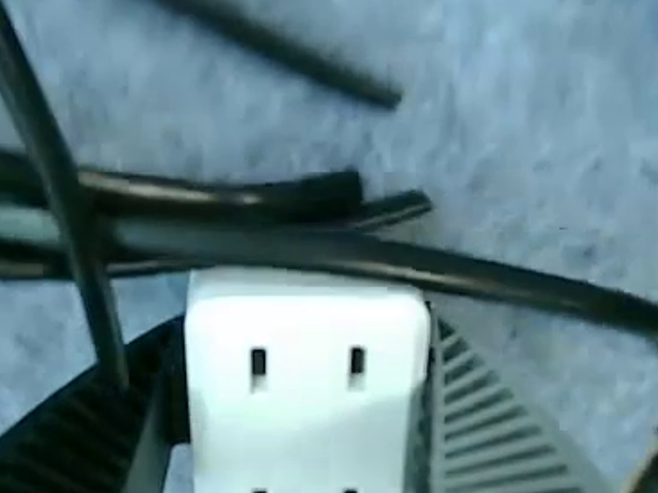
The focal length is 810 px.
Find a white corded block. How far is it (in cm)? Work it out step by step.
Position in the image: (305, 363)
Edges: (193, 427), (407, 448)
Size in pixels = √((407 - 193)² + (448 - 427)²) = 215 px
Actual size ≈ 3.0 cm
Depth = focal length · actual size / size in pixels = 810 · 3.0 / 215 = 11.3 cm
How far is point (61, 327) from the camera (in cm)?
12.3
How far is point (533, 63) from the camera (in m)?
0.112
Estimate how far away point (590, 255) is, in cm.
12.9
